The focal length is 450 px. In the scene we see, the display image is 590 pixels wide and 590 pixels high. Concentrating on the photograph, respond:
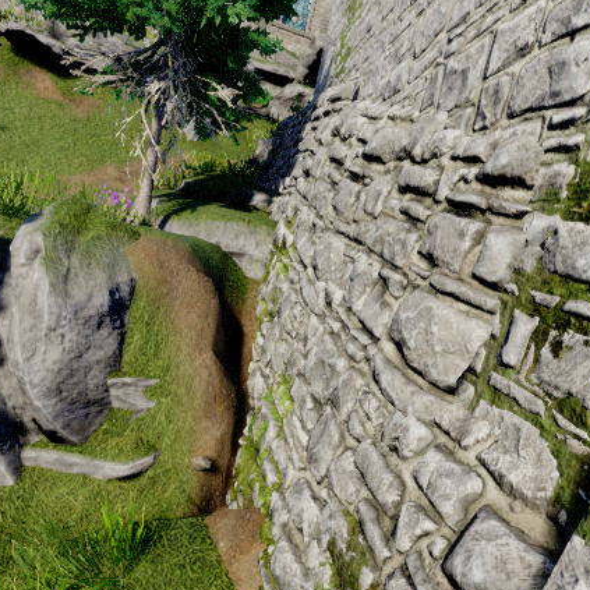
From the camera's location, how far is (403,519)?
269 cm

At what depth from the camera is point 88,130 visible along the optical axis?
1730 cm

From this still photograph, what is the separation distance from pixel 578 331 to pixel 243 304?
6.30 metres

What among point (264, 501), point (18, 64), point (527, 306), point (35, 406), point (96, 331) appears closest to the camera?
point (527, 306)

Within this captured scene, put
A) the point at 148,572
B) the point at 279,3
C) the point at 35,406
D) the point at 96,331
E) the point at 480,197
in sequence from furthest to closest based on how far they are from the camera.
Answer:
the point at 279,3 > the point at 96,331 > the point at 35,406 > the point at 148,572 > the point at 480,197

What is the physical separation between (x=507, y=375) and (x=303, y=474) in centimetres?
236

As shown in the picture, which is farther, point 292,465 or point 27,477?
point 27,477

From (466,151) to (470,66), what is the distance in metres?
1.08

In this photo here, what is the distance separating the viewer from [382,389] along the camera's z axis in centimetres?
347

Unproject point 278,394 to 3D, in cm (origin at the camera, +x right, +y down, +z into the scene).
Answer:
(-21, 129, 561)

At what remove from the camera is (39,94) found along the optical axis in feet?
58.6

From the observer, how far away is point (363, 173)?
17.8 ft

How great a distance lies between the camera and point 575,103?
8.94ft

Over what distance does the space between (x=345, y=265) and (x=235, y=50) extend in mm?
7240

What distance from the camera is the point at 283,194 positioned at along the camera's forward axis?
10.8 m

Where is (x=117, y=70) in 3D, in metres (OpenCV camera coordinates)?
(-3.51, -4.38, 9.81)

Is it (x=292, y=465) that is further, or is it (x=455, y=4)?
(x=455, y=4)

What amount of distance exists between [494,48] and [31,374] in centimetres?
555

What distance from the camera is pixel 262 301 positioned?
788cm

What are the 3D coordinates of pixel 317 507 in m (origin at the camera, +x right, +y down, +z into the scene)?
(0.20, 1.89, 3.74)

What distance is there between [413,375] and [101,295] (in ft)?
13.8

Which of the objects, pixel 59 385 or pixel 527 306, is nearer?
pixel 527 306

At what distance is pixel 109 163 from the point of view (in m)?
16.3
